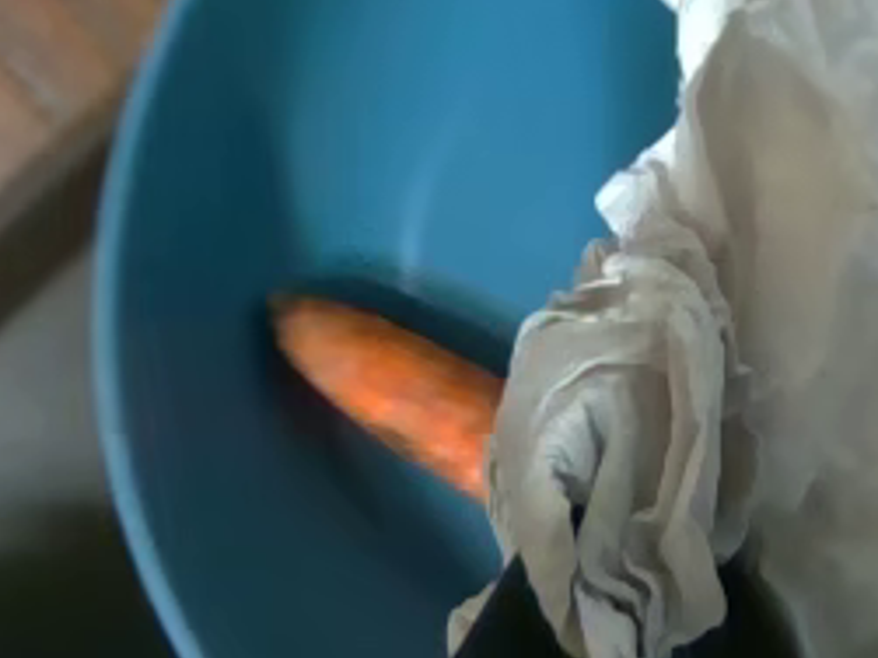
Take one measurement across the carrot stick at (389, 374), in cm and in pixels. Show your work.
True size ≈ 1.7 cm
Opposite edges: (362, 425), (412, 333)
Size in the image = sqrt((412 - 362)^2 + (425 - 333)^2) = 105 px
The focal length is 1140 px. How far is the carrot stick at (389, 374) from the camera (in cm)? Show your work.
Distance from the camera = focal length * true size / size in the image = 1140 * 1.7 / 105 = 18.5 cm
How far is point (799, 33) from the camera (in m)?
0.077
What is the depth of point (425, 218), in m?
0.201
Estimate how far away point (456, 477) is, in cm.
18.4
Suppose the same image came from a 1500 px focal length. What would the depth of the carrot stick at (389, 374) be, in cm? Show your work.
Distance from the camera = focal length * true size / size in the image = 1500 * 1.7 / 105 = 24.3 cm
